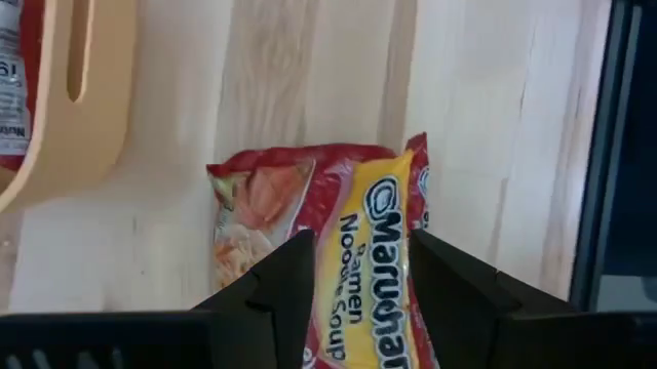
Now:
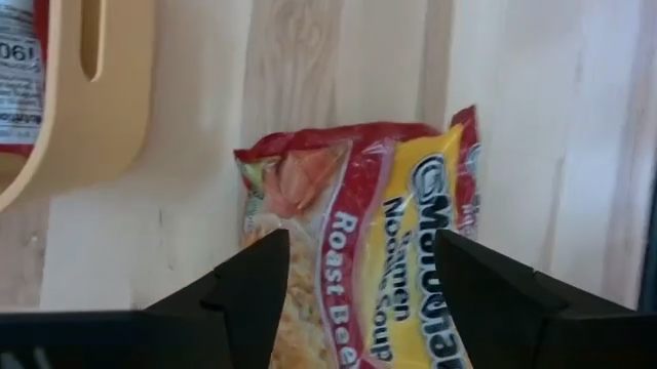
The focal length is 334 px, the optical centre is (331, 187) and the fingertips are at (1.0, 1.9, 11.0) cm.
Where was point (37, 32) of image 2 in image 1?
[22, 50]
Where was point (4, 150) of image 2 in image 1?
out of view
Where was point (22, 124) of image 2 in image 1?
[2, 136]
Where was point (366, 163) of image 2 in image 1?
[328, 181]
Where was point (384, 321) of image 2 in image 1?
[339, 324]
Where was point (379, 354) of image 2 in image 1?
[333, 353]
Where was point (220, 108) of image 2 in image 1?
[195, 123]
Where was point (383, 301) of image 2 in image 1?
[339, 306]
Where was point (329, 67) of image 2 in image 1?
[299, 90]
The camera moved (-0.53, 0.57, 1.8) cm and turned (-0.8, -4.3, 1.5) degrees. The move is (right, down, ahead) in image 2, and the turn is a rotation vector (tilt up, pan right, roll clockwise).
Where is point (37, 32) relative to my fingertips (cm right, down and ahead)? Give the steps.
In image 1: (22, 50)
Lens distortion: small
With the camera's turn undone = (22, 50) rotated by (0.8, 4.3, -1.5) degrees = (61, 61)
Parallax in y = 61 - 32 = 29 px
Pixels from centre = 61 - 187 = -126 px
Depth = (focal length * move down - pixels from centre * move ahead) / parallax = (334 * 0.57 - (-126) * 1.8) / 29 = (190.38 - (-226.8)) / 29 = 417.18 / 29 = 14.4 cm
Right of the camera ~ -12.9 cm
Down from the camera ~ -6.8 cm
From the fingertips = (right, down, depth) - fingertips = (-12.9, -6.8, 14.4) - (1.0, 1.9, 11.0) = (-13.9, -8.7, 3.4) cm
Between the fingers? no
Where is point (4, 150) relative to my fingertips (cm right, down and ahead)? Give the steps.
In image 1: out of view, so can't triangulate
Depth by eye ~ 13.0 cm
Right of the camera ~ -12.9 cm
Down from the camera ~ -1.5 cm
From the fingertips = (right, down, depth) - fingertips = (-12.9, -1.5, 13.0) - (1.0, 1.9, 11.0) = (-13.9, -3.4, 2.0) cm
Between the fingers? no
